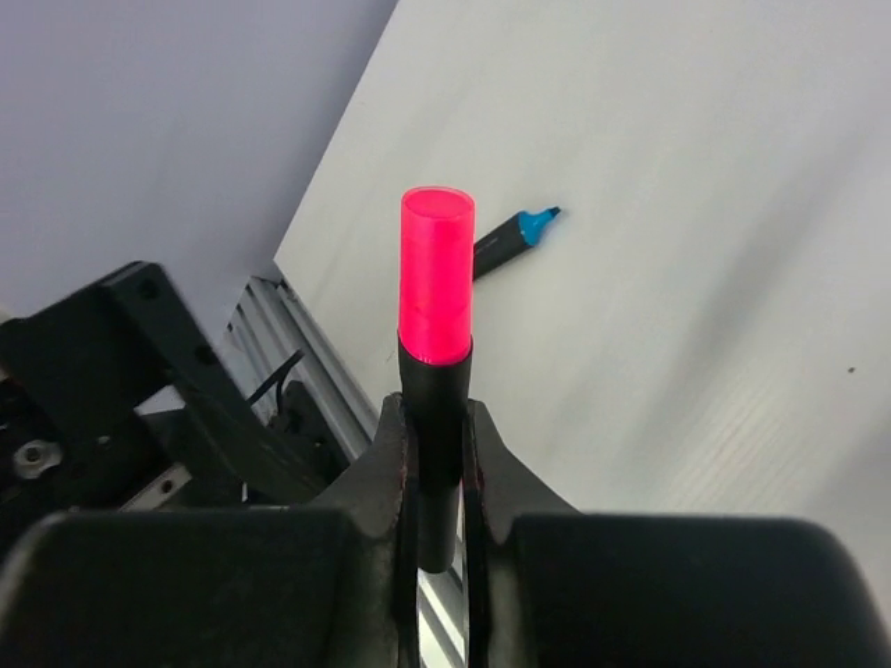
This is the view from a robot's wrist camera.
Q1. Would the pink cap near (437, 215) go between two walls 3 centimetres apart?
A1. yes

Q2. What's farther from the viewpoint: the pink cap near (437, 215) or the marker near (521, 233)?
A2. the marker

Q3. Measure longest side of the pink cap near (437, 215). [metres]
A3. 0.036 metres

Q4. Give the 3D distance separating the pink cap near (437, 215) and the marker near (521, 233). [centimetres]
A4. 26.3 centimetres

